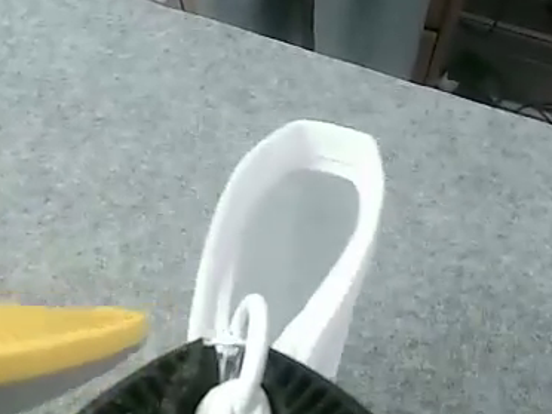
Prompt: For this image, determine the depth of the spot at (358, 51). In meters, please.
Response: Estimated at 0.955 m.

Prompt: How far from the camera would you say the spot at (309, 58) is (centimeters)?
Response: About 51.2 cm.

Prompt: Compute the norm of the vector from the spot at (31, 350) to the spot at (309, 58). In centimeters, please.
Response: Straight line: 40.2 cm.

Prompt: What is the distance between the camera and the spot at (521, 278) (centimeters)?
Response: About 41.0 cm from the camera.

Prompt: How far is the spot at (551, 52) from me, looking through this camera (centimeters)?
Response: Depth: 137.9 cm.

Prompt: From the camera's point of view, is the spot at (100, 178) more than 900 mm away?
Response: No.

